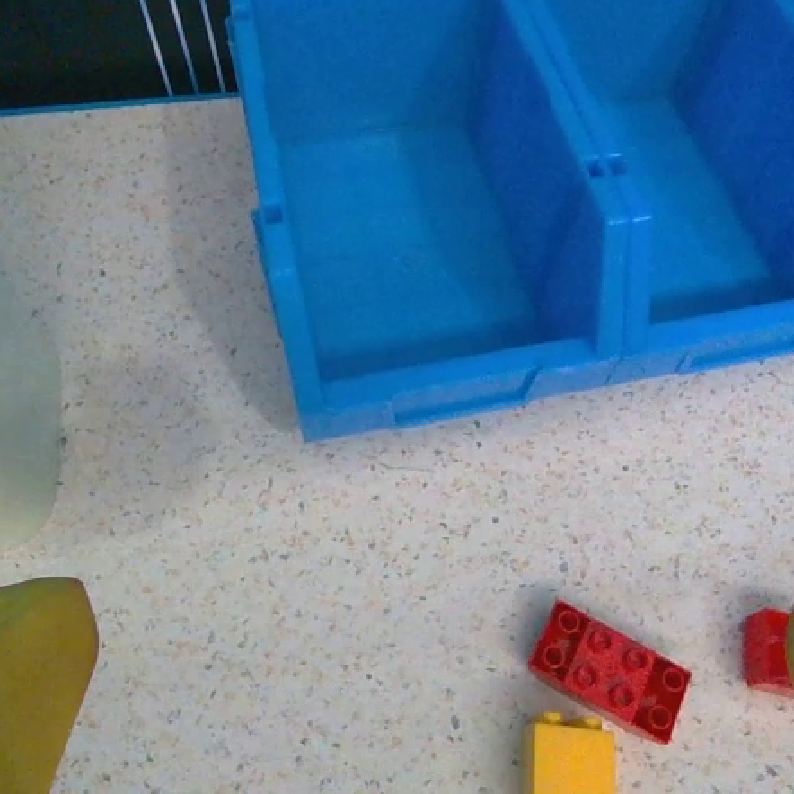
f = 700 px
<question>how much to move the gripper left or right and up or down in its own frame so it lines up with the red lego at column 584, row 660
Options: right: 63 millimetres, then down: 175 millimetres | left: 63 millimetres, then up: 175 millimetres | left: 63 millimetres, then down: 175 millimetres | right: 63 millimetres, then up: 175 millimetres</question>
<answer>right: 63 millimetres, then down: 175 millimetres</answer>
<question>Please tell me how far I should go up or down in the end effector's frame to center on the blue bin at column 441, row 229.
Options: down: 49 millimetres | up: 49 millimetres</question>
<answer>down: 49 millimetres</answer>
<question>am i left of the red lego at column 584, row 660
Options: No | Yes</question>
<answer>Yes</answer>
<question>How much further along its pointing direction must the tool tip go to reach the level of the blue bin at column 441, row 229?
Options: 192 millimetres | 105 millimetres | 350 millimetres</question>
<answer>350 millimetres</answer>
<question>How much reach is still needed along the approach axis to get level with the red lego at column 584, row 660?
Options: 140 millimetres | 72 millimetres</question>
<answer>140 millimetres</answer>
